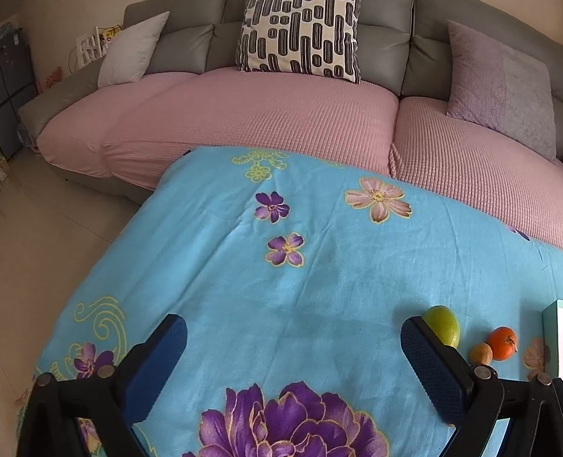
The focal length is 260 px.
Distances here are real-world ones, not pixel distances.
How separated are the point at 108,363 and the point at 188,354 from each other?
0.283ft

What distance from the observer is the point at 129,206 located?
896 millimetres

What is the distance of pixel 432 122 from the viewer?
1.686 feet

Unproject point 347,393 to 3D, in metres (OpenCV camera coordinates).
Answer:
(0.052, 0.133, 0.172)

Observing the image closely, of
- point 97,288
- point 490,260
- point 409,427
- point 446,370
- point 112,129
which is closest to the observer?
point 446,370

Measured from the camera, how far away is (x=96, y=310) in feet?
0.68

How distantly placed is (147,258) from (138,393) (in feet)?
0.72

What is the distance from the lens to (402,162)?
1.401 feet

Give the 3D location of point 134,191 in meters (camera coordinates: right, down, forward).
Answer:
(-0.443, -0.116, 0.682)

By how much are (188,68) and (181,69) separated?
0.03m

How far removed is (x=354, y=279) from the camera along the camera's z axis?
242 millimetres

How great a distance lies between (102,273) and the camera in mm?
238

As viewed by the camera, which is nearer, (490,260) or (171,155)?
(490,260)

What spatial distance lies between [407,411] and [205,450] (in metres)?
0.17

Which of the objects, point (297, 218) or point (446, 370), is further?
point (297, 218)

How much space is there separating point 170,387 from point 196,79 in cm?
86.6

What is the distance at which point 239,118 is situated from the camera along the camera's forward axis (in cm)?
49.2

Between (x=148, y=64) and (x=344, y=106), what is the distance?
984mm

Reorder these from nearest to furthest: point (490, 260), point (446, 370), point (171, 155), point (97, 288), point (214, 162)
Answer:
point (446, 370), point (97, 288), point (490, 260), point (214, 162), point (171, 155)

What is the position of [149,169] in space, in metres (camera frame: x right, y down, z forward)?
(-0.329, -0.150, 0.569)

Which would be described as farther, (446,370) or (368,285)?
(368,285)

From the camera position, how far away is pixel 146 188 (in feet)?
2.06

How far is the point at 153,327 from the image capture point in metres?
0.20
